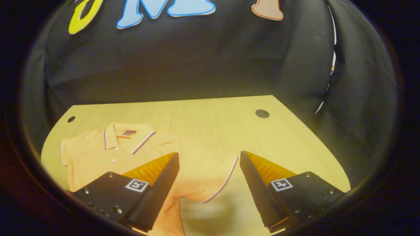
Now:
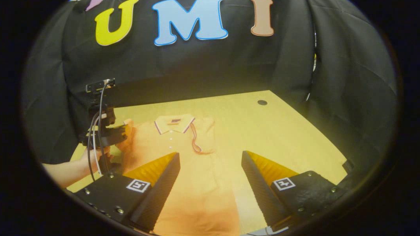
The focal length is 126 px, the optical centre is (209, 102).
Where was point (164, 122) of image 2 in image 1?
[113, 133]
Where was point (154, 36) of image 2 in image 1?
[118, 18]
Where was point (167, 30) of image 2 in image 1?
[133, 9]
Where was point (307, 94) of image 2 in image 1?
[320, 103]
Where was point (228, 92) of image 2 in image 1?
[213, 95]
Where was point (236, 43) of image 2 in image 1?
[228, 24]
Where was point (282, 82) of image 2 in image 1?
[290, 86]
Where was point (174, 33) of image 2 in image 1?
[140, 11]
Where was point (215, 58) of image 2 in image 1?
[194, 44]
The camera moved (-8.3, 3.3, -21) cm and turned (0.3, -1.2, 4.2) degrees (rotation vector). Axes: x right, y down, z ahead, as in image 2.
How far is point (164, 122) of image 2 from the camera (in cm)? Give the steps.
Same point in image 1: (113, 133)
Lens distortion: too large to triangulate
Depth ≈ 50.2 cm
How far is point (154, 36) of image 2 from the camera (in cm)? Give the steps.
Same point in image 1: (118, 18)
Lens distortion: too large to triangulate
Depth ≈ 47.1 cm
